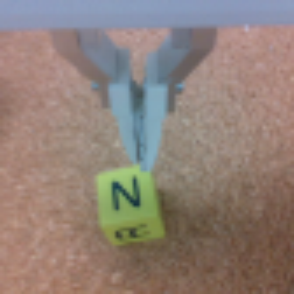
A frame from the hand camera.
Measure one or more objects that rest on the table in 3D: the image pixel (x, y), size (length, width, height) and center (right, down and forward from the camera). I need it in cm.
yellow letter cube: [127, 197], [3.4, 3.4, 3.5], [-0.9, 3.6, 22.2] cm

